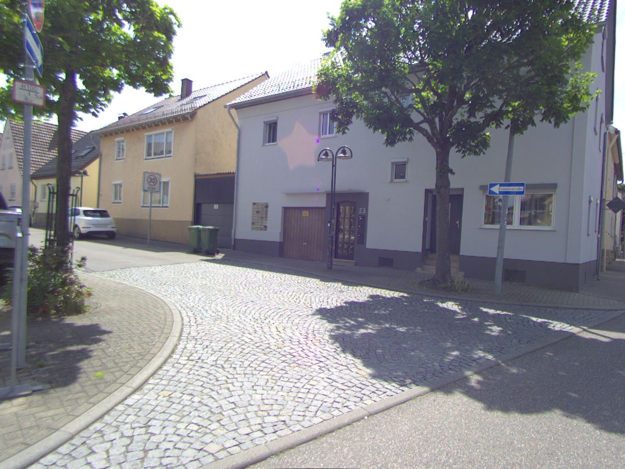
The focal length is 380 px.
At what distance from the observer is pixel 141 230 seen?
2232cm

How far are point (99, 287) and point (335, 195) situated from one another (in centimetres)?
901

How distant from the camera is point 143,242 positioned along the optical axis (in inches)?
717

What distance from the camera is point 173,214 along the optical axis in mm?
20721

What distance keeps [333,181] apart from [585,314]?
30.0 feet

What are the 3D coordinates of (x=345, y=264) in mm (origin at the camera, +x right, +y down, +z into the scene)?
(1151, 1012, 13346)

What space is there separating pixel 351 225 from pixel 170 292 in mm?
9573

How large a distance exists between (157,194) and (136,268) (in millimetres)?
12738

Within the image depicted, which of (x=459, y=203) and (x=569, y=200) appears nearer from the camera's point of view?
(x=569, y=200)

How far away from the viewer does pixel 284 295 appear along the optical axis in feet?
26.7

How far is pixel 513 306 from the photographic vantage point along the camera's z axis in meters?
8.00

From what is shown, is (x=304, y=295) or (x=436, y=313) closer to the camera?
(x=436, y=313)

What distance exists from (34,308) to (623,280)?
1633 cm

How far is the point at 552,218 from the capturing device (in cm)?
1051

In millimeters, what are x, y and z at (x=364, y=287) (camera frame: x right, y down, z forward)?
(1229, 1216, 9117)

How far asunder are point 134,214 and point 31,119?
1664cm

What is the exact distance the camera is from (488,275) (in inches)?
449

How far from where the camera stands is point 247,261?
42.9 ft

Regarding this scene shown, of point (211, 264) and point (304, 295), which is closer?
point (304, 295)

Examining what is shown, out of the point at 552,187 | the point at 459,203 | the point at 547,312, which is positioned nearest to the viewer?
the point at 547,312

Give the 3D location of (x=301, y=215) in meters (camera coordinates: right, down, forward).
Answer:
(-0.45, -0.73, 15.84)

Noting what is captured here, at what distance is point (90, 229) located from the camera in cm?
1937

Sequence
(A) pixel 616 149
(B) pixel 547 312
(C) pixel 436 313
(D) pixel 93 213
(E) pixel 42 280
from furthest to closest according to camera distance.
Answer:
(A) pixel 616 149, (D) pixel 93 213, (B) pixel 547 312, (C) pixel 436 313, (E) pixel 42 280
